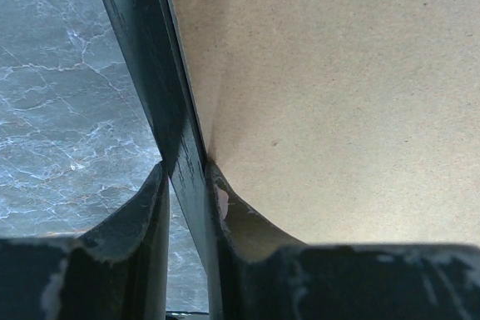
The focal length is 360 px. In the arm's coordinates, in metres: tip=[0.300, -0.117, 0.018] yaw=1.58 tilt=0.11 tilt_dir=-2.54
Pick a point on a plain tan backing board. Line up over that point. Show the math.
Plain tan backing board: at (358, 28)
Spot straight below the gripper: (188, 160)
Error right in the image ≈ 0.052 m
Error up in the image ≈ 0.064 m
Image right, in the arm's axes = (cos(yaw), sin(yaw)) = (cos(1.58), sin(1.58)) = (-0.009, 1.000)
Image up, in the arm's axes = (-sin(yaw), cos(yaw)) = (-1.000, -0.009)
Move = error right * image right + error up * image up = 0.052 * (-0.009, 1.000) + 0.064 * (-1.000, -0.009) = (-0.064, 0.051) m
Target = tip + move = (0.300, -0.117) + (-0.064, 0.051) = (0.236, -0.066) m
Distance to move = sqrt((-0.064)^2 + 0.051^2) = 0.082 m
Already lined up (within 0.02 m)? 0.082 >= 0.02, so no
